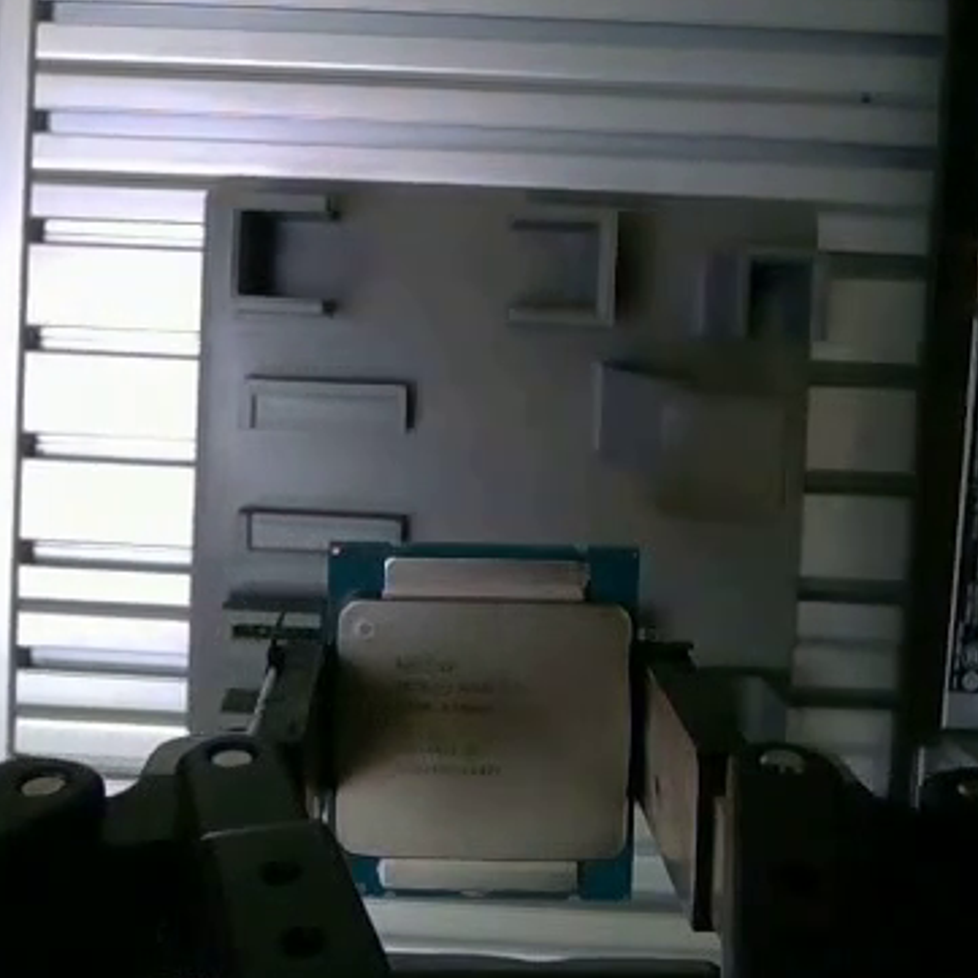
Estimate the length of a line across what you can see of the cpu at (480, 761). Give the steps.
True size ~ 5.0 cm
Edges: (479, 893), (483, 552)
Apparent size = sqrt((483 - 479)**2 + (893 - 552)**2) = 341 px
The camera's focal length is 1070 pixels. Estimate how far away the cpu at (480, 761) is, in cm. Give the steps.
Depth = focal length * true size / apparent size = 1070 * 5.0 / 341 = 15.7 cm
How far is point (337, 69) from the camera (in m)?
0.386
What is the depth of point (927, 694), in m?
0.372
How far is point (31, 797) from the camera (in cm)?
10.1
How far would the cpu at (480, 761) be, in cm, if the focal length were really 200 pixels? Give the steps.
Depth = focal length * true size / apparent size = 200 * 5.0 / 341 = 2.9 cm
